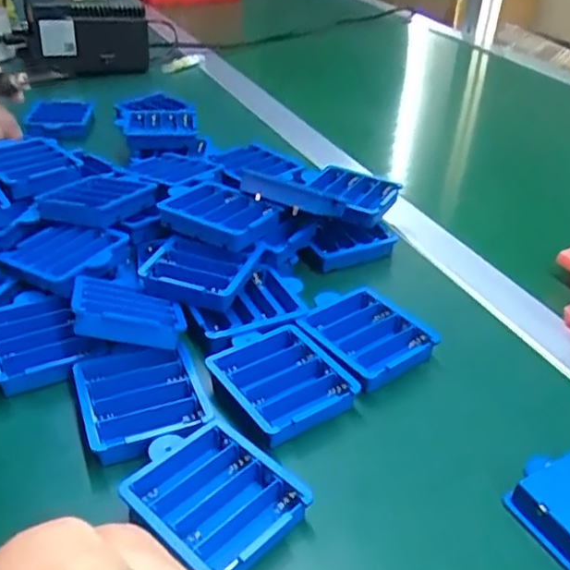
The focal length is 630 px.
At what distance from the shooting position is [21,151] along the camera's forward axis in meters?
0.50

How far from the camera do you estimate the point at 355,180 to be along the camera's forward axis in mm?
520

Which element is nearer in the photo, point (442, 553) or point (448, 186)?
point (442, 553)

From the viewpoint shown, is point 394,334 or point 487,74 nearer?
point 394,334

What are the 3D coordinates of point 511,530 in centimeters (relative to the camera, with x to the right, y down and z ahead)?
(10.7, 11.6, 29.3)

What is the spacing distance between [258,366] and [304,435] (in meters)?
0.05

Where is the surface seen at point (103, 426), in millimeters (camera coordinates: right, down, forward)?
(-93, 73, 319)

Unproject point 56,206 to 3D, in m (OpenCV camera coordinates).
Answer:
(-0.163, -0.056, 0.450)

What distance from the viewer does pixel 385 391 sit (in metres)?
0.37

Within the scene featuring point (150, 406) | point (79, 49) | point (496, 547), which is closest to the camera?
point (496, 547)

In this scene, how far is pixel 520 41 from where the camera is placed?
143.3cm

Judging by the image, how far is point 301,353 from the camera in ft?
1.22

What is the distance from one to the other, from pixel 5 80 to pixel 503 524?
0.51 metres

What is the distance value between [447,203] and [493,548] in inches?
38.68

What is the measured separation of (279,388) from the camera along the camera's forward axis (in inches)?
13.86

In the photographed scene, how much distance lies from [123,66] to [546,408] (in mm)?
668

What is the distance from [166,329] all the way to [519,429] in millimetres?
204

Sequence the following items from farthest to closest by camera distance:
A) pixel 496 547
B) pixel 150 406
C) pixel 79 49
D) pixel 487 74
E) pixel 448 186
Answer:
pixel 448 186 > pixel 487 74 > pixel 79 49 > pixel 150 406 > pixel 496 547

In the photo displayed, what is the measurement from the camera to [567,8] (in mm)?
1509

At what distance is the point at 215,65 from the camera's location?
0.85 metres

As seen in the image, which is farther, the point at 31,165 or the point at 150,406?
the point at 31,165

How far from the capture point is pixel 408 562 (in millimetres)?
286

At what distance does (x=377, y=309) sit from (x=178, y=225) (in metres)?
0.14
